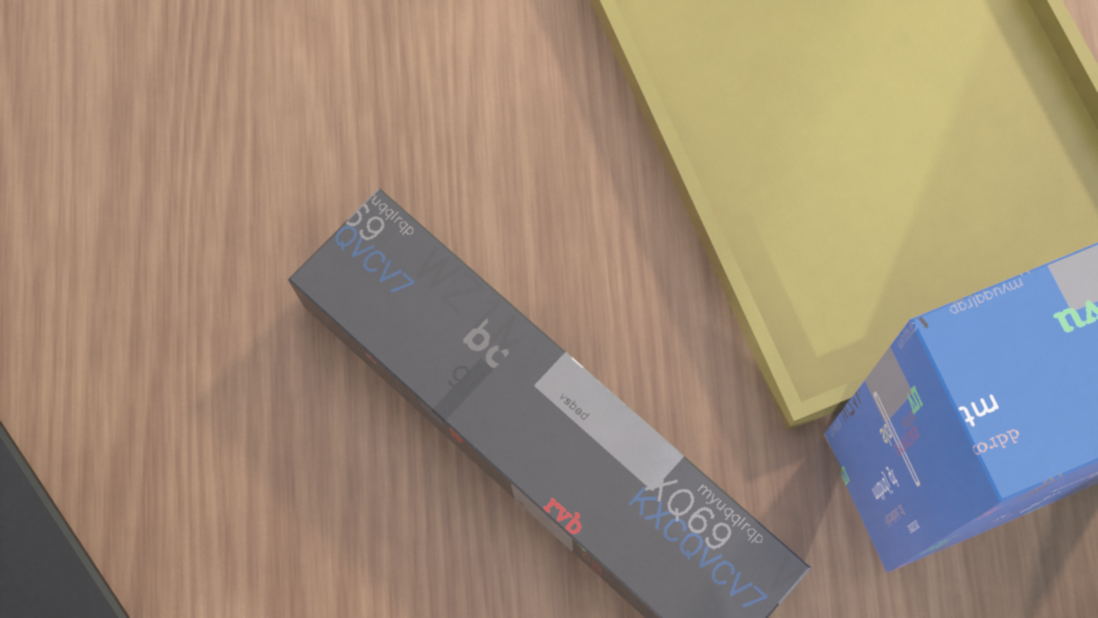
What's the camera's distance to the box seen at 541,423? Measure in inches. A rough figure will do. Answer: 22
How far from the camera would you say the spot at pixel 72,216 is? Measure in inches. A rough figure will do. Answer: 25
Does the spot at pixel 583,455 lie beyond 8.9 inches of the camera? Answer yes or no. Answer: yes
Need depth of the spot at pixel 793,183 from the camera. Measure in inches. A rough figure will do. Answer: 25
